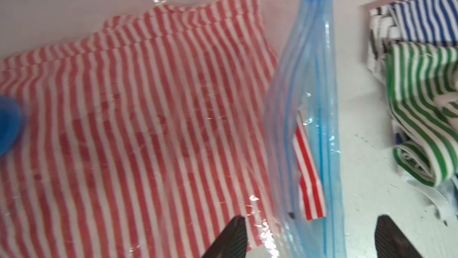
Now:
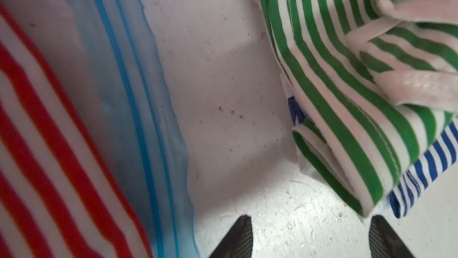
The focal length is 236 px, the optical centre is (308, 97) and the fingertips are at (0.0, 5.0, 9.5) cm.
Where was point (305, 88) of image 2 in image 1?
[407, 121]
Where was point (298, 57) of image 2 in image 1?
[404, 110]
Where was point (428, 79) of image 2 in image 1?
out of view
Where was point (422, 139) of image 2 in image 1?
out of view
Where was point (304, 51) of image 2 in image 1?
[408, 109]
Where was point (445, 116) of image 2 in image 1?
out of view
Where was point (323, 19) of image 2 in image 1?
[419, 94]
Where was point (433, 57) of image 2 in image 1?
out of view
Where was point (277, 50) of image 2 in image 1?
[393, 107]
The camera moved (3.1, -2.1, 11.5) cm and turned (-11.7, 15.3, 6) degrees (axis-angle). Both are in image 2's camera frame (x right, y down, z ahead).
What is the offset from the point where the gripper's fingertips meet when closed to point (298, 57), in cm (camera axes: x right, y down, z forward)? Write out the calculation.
In image 1: (404, 110)
Lens distortion: small
Corrected for the turn = (404, 110) rotated by (11.7, -15.3, -6) degrees = (335, 56)
Disparity in x = 335 - 298 = 37 px
Pixels from centre = 335 - 308 = 27 px
Depth = (focal length × move right - pixels from centre × move ahead) / disparity = (236 × 3.1 - 27 × 11.5) / 37 = (731.6 - 310.5) / 37 = 421.1 / 37 = 11.4 cm
Right of the camera = (x - centre x) × depth / focal length = (298 - 308) × 11.4 / 236 = -0.5 cm
Down from the camera = (y - centre y) × depth / focal length = (57 - 97) × 11.4 / 236 = -1.9 cm
Offset = (right, down, depth) - fingertips = (-0.5, -1.9, 11.4) - (0.0, 5.0, 9.5) = (-0.5, -6.9, 1.9) cm
Would closing now pinch that exact spot? no
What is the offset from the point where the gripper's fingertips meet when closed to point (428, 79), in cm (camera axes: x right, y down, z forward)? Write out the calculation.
In image 1: out of view, so can't triangulate
Depth ≈ 8.6 cm
Right of the camera = (x - centre x) × depth / focal length = (428 - 308) × 8.6 / 236 = 4.4 cm
Down from the camera = (y - centre y) × depth / focal length = (79 - 97) × 8.6 / 236 = -0.7 cm
Offset = (right, down, depth) - fingertips = (4.4, -0.7, 8.6) - (0.0, 5.0, 9.5) = (4.4, -5.7, -0.9) cm
Would closing now pinch that exact spot? no
